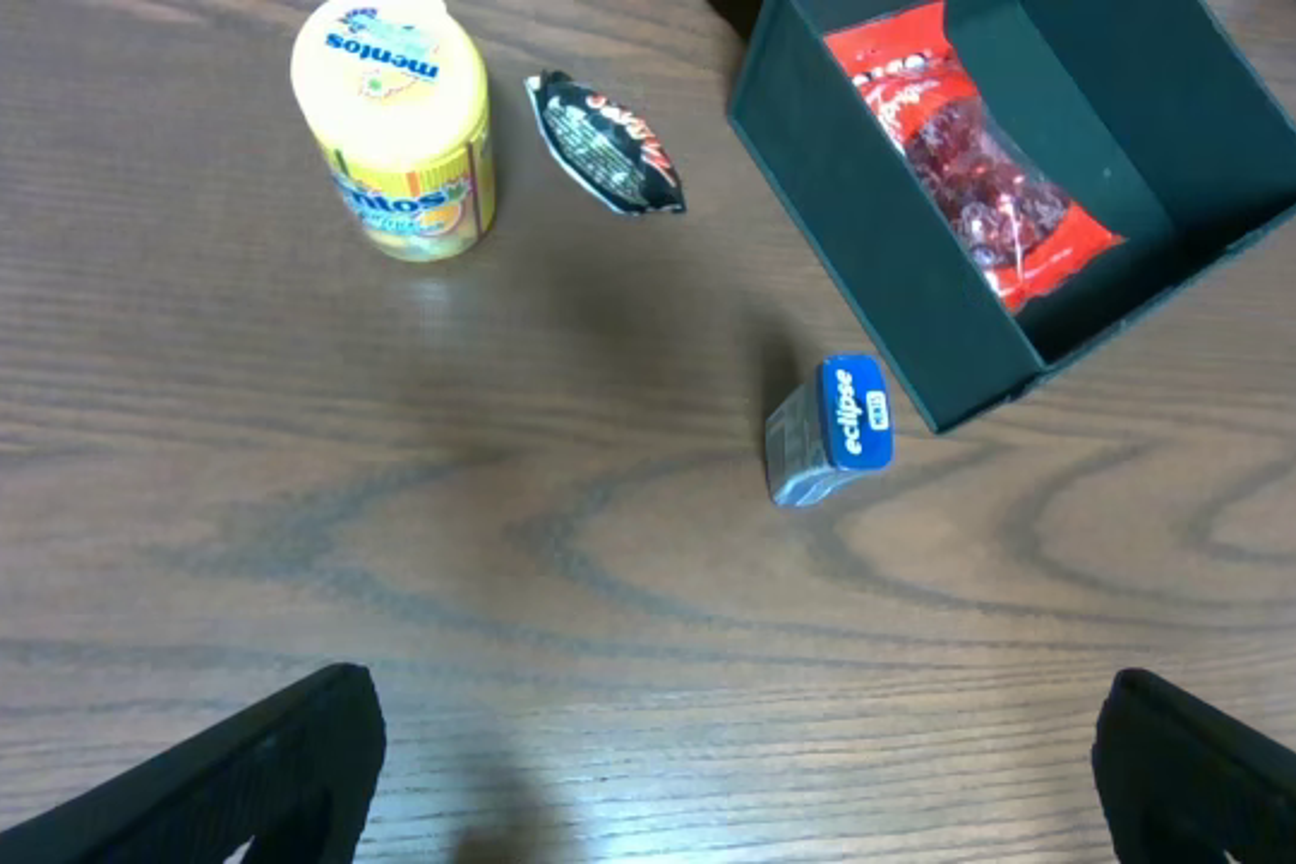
**Question:** If the robot picked up the lid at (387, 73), which horizontal direction would it need to carry it to reach the black snack packet?
**Answer:** Right.

**Question:** Based on the photo, is the black snack packet too wide to grip with fingers that open to 2.3 cm? Yes or no?
**Answer:** Yes.

